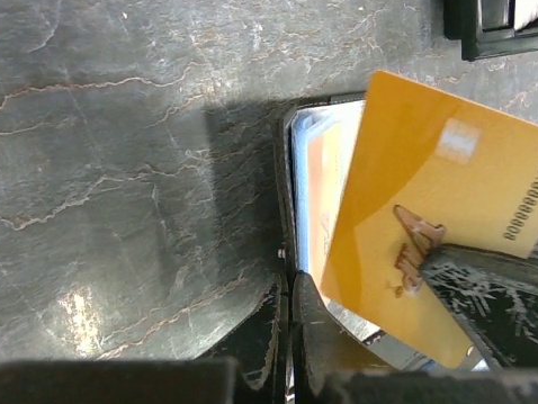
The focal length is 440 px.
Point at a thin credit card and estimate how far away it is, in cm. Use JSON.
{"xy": [451, 170], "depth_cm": 11.4}
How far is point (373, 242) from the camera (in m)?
0.141
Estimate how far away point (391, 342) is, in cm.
31.0
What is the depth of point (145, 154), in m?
0.156
